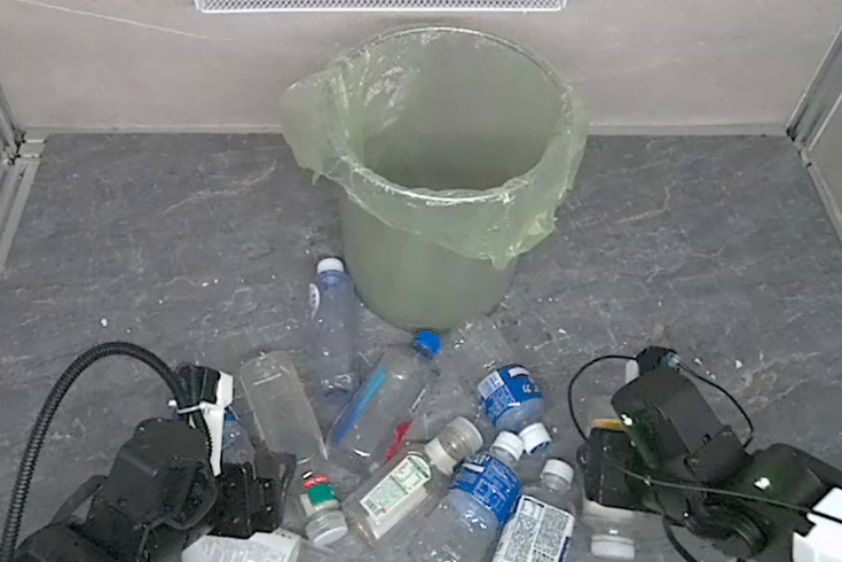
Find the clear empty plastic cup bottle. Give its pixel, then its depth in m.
(283, 397), 0.961 m
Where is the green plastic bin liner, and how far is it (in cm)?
(443, 127), 98.1 cm
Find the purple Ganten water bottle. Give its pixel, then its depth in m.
(333, 307), 1.028 m
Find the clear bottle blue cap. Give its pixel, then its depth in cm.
(390, 385), 95.7 cm
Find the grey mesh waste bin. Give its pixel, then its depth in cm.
(419, 280), 97.1 cm
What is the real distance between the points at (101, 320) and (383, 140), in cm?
41.3
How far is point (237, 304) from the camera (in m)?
1.04
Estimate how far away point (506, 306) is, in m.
1.04
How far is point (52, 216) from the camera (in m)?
1.14
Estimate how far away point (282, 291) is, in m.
1.06
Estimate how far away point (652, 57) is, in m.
1.16
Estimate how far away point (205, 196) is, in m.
1.16
